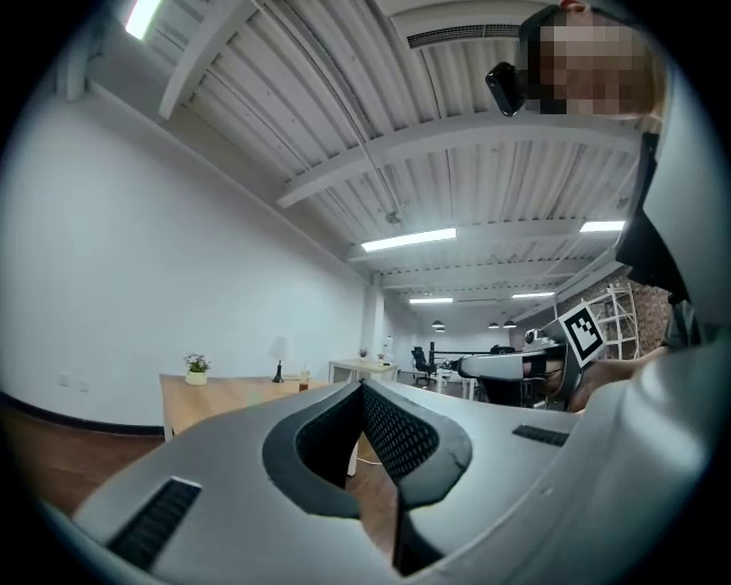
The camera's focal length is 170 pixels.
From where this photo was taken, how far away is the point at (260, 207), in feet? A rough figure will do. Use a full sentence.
The depth of the point at (260, 207) is 6 feet.
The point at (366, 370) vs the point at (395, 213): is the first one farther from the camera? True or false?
True.
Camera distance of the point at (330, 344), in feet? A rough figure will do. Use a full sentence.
The picture puts the point at (330, 344) at a depth of 9 feet.
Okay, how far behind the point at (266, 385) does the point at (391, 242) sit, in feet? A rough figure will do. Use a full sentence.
The depth gap between the point at (266, 385) and the farther point at (391, 242) is 3 feet.
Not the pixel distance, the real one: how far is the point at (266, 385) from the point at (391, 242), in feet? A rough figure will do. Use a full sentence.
Measured point to point, the point at (266, 385) and the point at (391, 242) are 6 feet apart.
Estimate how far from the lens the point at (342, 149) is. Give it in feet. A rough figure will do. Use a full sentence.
The camera sees the point at (342, 149) at a depth of 5 feet.
